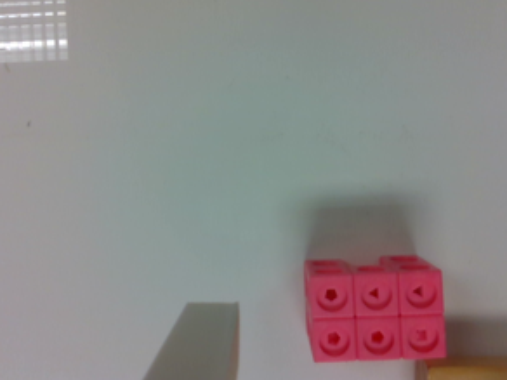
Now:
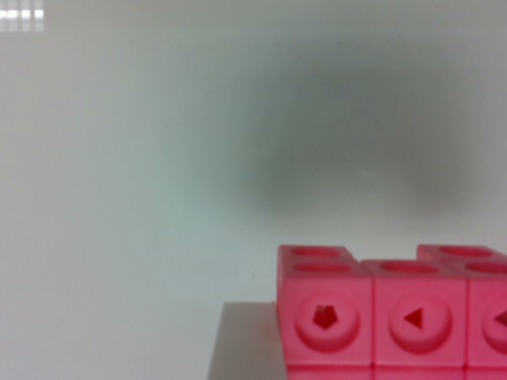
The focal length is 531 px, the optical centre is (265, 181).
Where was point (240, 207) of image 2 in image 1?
[295, 246]
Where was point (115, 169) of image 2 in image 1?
[207, 222]
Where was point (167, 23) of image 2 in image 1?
[241, 121]
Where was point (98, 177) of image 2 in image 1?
[195, 228]
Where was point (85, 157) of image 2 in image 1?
[186, 214]
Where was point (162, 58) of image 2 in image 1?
[238, 144]
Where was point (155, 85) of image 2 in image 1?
[233, 164]
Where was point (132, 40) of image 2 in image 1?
[217, 133]
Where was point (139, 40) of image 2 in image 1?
[222, 133]
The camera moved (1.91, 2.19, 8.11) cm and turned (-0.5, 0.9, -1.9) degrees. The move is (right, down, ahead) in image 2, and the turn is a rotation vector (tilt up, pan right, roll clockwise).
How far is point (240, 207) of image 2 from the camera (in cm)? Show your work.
In image 1: (295, 246)
Lens distortion: small
Corrected for the turn = (295, 246) rotated by (0.5, -0.9, 1.9) degrees = (285, 242)
Shift in x = 285 - 240 = 45 px
Pixels from centre = 285 - 265 = 20 px
Depth = (focal length · move right - pixels from centre · move ahead) / shift = (531 · 1.91 - 20 · 8.11) / 45 = (1014.21 - 162.2) / 45 = 852.01 / 45 = 18.9 cm
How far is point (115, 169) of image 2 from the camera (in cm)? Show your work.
In image 1: (207, 222)
Lens distortion: small
Corrected for the turn = (207, 222) rotated by (0.5, -0.9, 1.9) degrees = (197, 215)
Shift in x = 197 - 115 = 82 px
Pixels from centre = 197 - 265 = -68 px
Depth = (focal length · move right - pixels from centre · move ahead) / shift = (531 · 1.91 - (-68) · 8.11) / 82 = (1014.21 - (-551.48)) / 82 = 1565.69 / 82 = 19.1 cm
